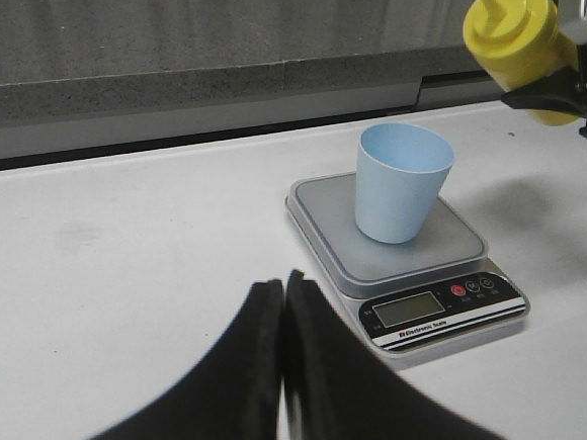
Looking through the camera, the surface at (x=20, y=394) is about 332 mm away.
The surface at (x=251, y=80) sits 563 mm from the camera.
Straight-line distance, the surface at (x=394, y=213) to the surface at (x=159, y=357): 208 mm.
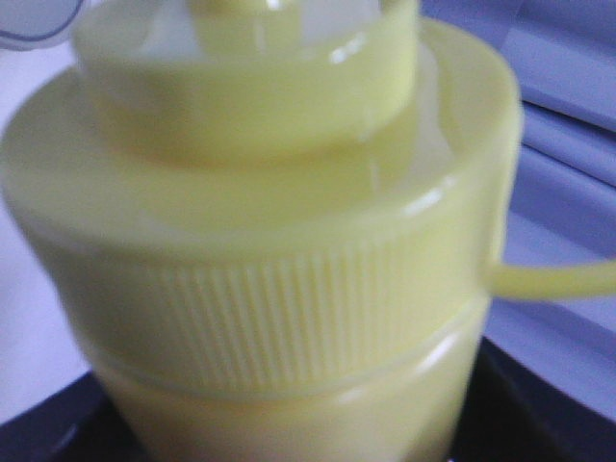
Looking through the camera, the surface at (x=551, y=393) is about 49 mm away.
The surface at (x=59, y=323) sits 290 mm from the camera.
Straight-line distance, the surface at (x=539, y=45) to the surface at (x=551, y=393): 907 mm.
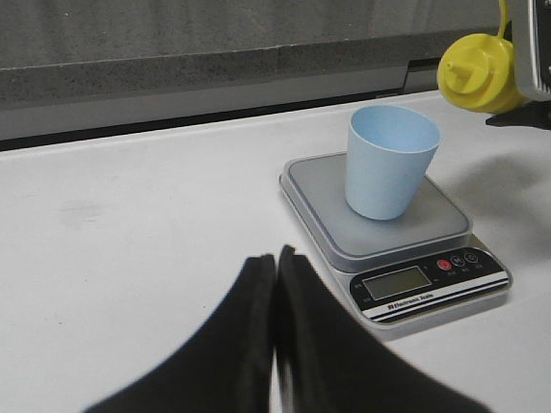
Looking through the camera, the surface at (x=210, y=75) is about 551 mm away.
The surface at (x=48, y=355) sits 343 mm from the camera.
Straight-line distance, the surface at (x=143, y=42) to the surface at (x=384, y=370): 547 mm.
